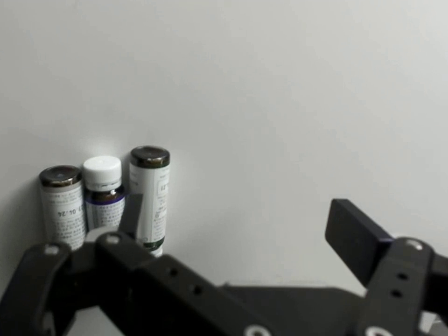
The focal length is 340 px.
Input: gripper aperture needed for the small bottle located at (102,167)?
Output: approx. 2.3 centimetres
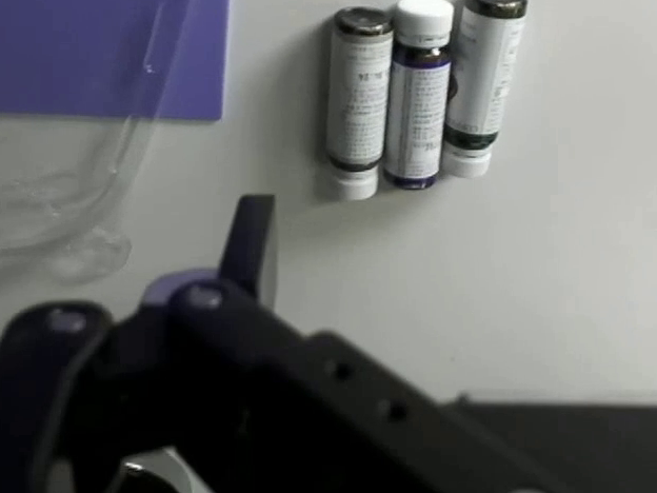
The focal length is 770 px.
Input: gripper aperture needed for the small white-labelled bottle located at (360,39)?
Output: approx. 2.3 centimetres
